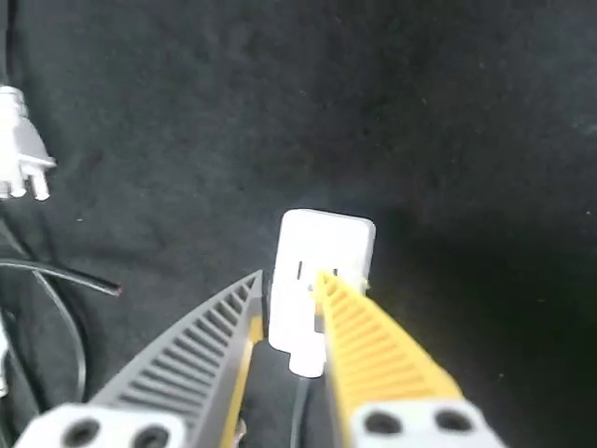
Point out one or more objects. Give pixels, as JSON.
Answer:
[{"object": "white outlet socket", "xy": [322, 244]}]

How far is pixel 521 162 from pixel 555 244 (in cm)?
2.9

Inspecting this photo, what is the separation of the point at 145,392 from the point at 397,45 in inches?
5.51

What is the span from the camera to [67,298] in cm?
19.9

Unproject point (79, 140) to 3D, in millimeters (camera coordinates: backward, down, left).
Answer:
(-199, -36, 97)

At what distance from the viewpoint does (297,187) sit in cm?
16.7

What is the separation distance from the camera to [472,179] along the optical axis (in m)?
0.149

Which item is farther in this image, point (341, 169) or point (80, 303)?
point (80, 303)

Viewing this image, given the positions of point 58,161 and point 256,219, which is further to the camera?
point 58,161

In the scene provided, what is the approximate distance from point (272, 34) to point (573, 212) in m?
0.127

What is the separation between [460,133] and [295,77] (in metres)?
0.066

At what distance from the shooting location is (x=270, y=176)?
6.70 inches

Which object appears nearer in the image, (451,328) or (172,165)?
(451,328)

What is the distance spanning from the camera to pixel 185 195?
18.1 cm

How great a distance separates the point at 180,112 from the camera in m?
0.183

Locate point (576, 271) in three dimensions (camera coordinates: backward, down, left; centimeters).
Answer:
(-13.8, 1.7, -9.4)

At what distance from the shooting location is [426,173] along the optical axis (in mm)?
153

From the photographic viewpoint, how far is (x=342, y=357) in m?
0.095
